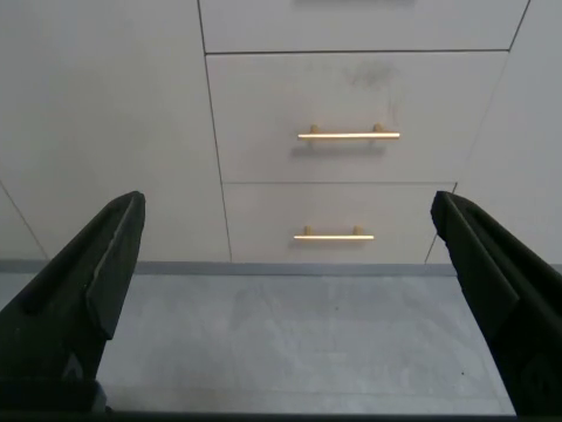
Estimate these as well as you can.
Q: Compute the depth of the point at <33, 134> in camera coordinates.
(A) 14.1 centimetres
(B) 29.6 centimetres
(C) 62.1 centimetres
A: C
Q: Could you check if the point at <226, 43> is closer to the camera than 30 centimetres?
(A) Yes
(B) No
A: B
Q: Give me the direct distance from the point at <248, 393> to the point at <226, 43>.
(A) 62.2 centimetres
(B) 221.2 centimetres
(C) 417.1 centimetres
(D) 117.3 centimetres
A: A
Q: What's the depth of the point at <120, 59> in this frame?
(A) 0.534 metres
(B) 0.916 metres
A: A
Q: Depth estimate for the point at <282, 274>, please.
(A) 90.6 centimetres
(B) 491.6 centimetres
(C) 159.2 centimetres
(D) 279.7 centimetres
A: A
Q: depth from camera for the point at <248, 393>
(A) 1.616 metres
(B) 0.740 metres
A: B
